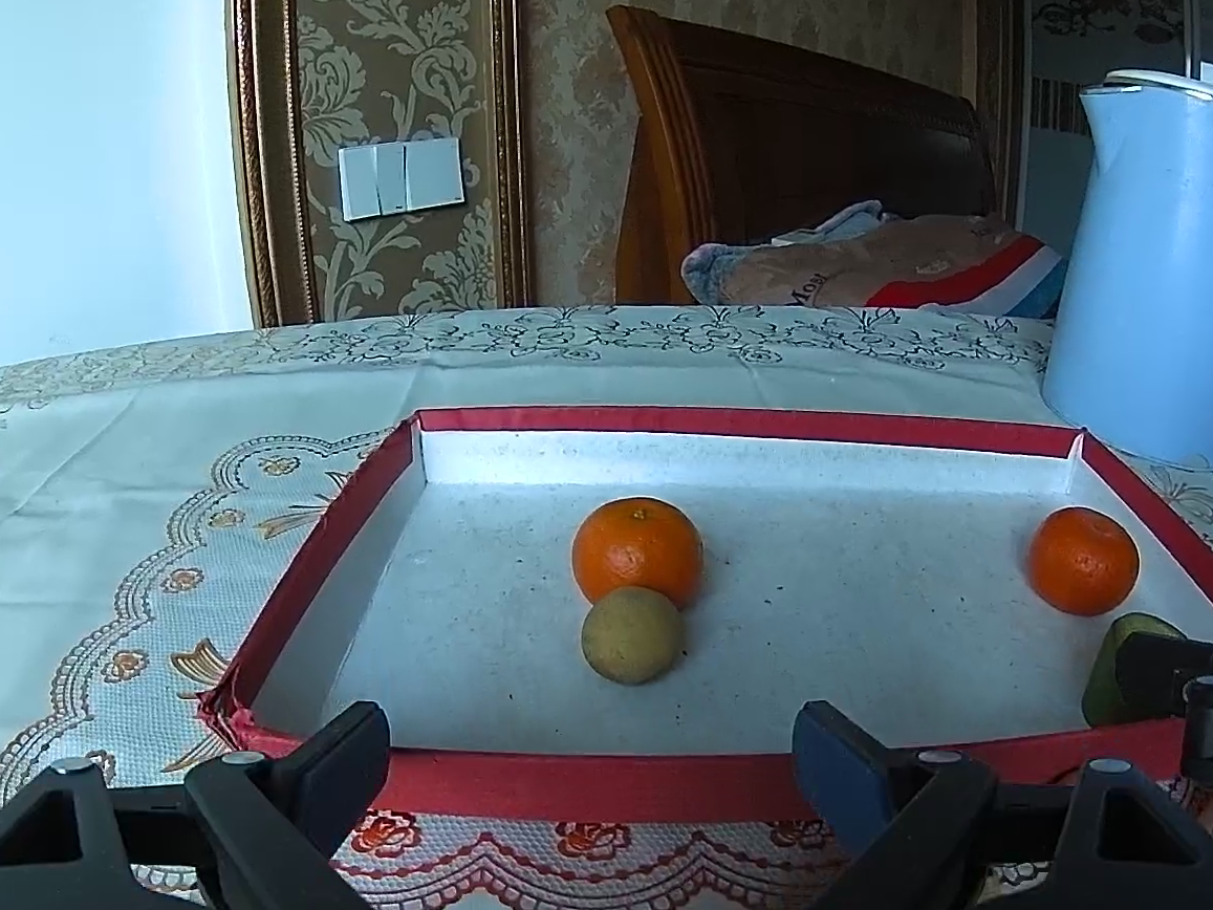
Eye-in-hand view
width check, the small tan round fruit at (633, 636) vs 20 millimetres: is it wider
yes
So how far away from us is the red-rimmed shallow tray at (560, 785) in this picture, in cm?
~17.4 centimetres
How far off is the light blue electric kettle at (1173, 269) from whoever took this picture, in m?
~0.343 metres
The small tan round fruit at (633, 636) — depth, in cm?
~22.1 centimetres
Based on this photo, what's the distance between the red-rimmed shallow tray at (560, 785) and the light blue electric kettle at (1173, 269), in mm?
~434 millimetres
